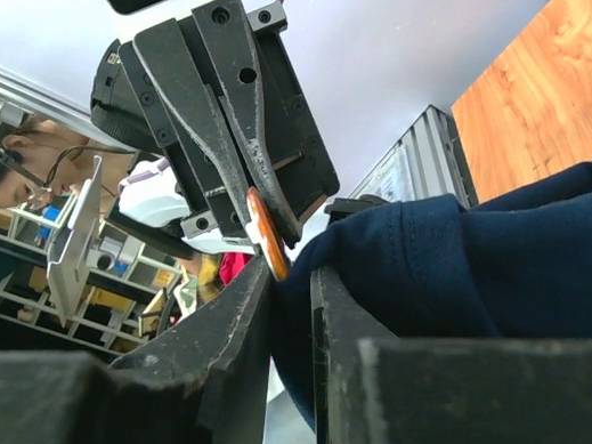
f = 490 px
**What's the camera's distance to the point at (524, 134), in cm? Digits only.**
51

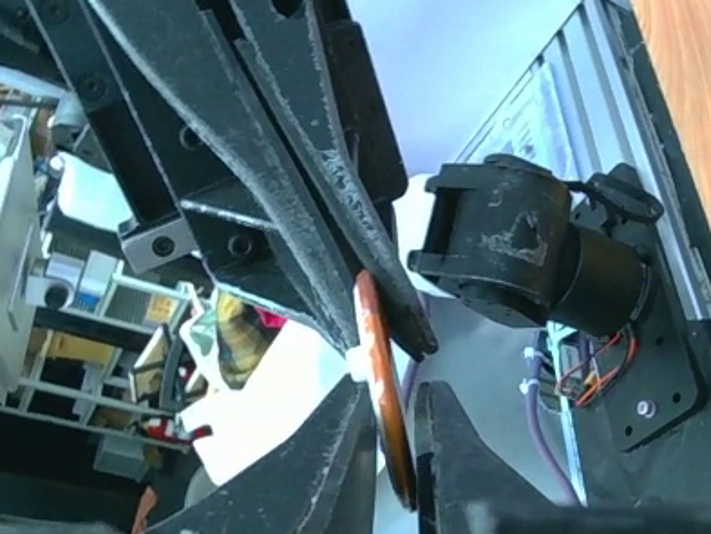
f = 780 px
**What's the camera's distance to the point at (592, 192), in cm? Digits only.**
51

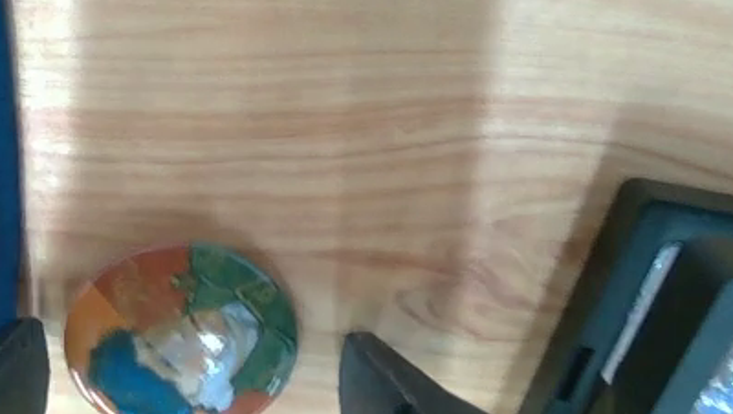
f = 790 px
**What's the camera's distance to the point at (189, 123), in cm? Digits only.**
13

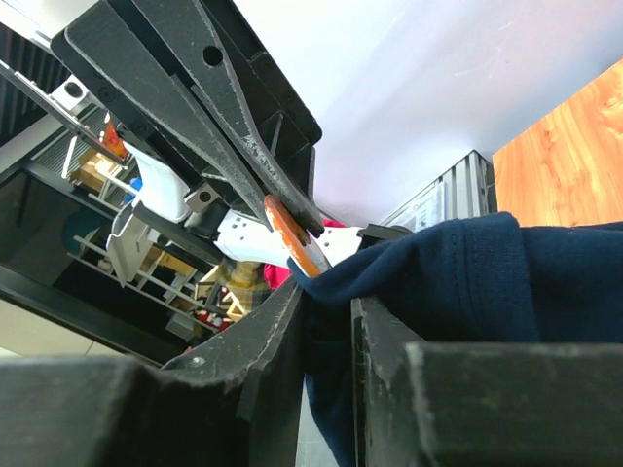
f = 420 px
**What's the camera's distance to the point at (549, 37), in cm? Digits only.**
52

